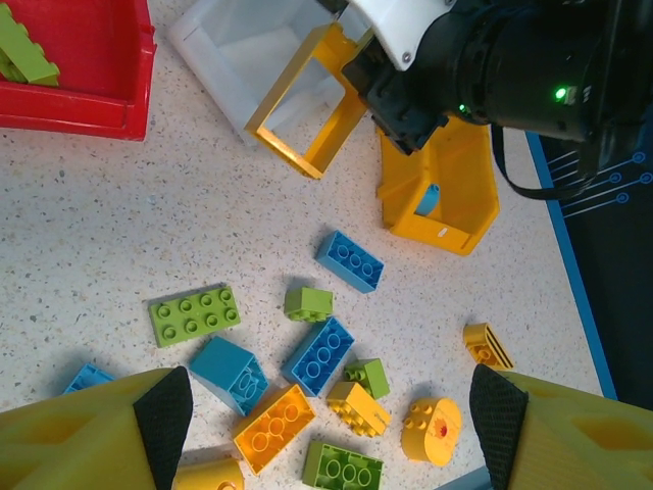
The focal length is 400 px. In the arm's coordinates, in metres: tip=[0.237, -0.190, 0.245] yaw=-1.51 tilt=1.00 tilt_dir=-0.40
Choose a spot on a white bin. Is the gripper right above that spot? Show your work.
White bin: at (235, 46)
Where the gripper would land: (140, 396)
Gap right in the picture: about 0.033 m
Gap up in the picture: about 0.342 m
Picture right, in the arm's axes = (cos(yaw), sin(yaw)) = (cos(-1.51), sin(-1.51)) = (0.061, -0.998)
Picture up, in the arm's axes = (-sin(yaw), cos(yaw)) = (0.998, 0.061)
Move = gap right * picture right + gap up * picture up = 0.033 * (0.061, -0.998) + 0.342 * (0.998, 0.061) = (0.343, -0.012) m
New position = tip + move = (0.237, -0.190) + (0.343, -0.012) = (0.580, -0.202) m
Length of the move = sqrt(0.343^2 + (-0.012)^2) = 0.343 m
Lined up (within 0.02 m)? 0.343 >= 0.02, so no
